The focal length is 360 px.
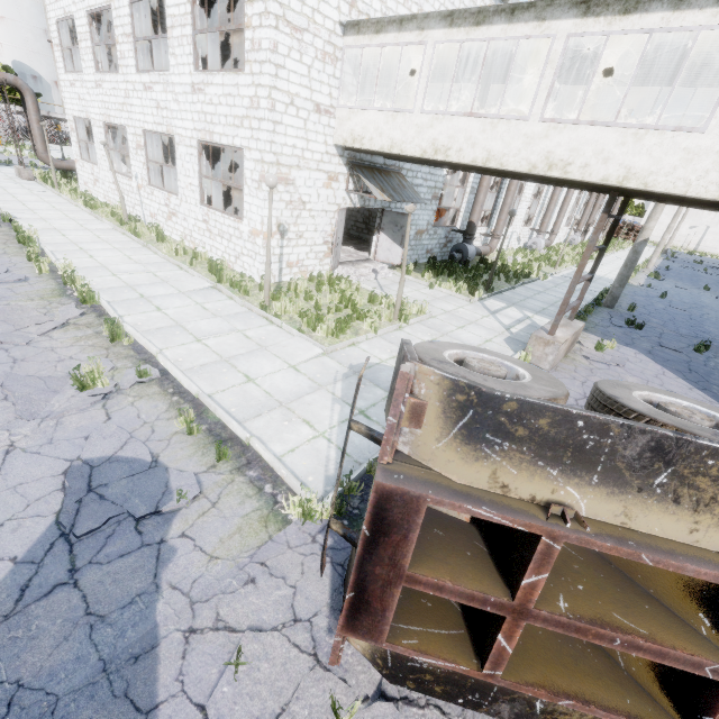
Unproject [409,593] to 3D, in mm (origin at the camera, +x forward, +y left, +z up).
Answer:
(3090, -430, -2013)

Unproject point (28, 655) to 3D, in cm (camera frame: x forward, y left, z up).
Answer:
(301, 277, -248)

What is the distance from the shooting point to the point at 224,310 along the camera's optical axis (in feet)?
32.1

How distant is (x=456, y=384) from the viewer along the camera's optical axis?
7.72 feet

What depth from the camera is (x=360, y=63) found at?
1052 cm

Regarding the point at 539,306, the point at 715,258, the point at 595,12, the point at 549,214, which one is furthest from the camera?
the point at 715,258

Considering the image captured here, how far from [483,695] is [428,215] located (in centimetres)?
1814

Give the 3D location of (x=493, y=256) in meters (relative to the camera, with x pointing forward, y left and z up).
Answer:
(24.88, -9.29, 7.11)

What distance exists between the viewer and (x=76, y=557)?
12.3ft

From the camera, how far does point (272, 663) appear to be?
3213 mm

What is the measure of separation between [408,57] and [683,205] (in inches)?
397

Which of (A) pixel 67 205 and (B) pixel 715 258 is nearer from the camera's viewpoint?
(A) pixel 67 205

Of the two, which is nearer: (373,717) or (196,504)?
(373,717)

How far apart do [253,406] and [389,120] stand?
29.9 feet

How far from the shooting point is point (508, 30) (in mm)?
7984

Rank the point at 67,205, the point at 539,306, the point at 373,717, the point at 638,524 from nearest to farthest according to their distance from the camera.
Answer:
the point at 638,524 < the point at 373,717 < the point at 539,306 < the point at 67,205

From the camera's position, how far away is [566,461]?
2.28 m

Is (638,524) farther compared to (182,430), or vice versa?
(182,430)

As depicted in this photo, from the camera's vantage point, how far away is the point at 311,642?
3.42 metres

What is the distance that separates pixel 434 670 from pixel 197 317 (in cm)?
860

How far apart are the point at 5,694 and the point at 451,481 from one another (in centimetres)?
383

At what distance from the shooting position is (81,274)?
1039 cm

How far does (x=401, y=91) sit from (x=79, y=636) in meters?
16.6
